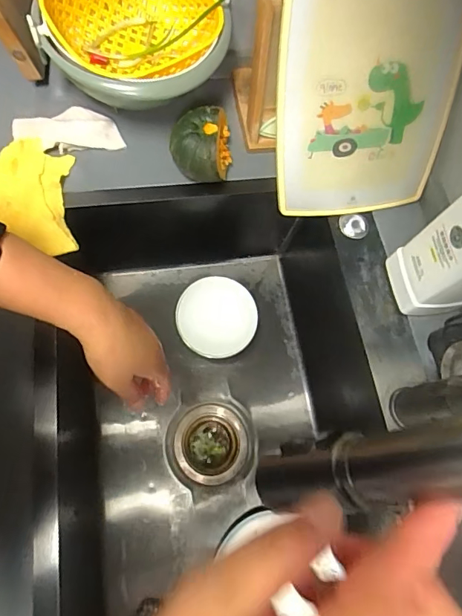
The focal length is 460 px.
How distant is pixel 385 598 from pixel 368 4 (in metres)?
0.533

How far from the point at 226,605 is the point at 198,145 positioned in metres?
0.492

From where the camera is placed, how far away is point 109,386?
1.419ft

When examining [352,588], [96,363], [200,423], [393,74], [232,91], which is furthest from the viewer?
[200,423]

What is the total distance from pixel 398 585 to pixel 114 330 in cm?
29.5

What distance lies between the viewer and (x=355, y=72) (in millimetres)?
507

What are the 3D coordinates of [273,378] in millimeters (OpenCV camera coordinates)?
(69, 112, 778)

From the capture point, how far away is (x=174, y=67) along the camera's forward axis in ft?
1.752

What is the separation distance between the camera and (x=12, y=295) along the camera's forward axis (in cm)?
36.7

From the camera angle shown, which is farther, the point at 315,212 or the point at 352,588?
the point at 315,212

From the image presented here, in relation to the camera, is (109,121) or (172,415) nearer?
(109,121)

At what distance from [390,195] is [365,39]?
21.4 cm

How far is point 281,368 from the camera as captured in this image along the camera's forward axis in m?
0.782

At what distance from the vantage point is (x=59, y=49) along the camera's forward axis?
50.6 centimetres

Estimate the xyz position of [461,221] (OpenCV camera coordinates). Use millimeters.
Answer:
(231, -88, 459)

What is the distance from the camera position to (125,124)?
62.2 cm

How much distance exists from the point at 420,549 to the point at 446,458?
33 millimetres

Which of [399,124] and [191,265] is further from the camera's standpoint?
[191,265]

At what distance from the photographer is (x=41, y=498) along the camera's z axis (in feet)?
1.721

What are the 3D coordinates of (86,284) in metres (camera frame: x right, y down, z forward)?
(-0.127, -0.021, 0.397)

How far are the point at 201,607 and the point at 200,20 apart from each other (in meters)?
0.640

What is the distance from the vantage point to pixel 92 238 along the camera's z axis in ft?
2.532

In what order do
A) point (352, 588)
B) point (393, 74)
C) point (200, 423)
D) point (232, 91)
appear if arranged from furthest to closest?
1. point (200, 423)
2. point (232, 91)
3. point (393, 74)
4. point (352, 588)
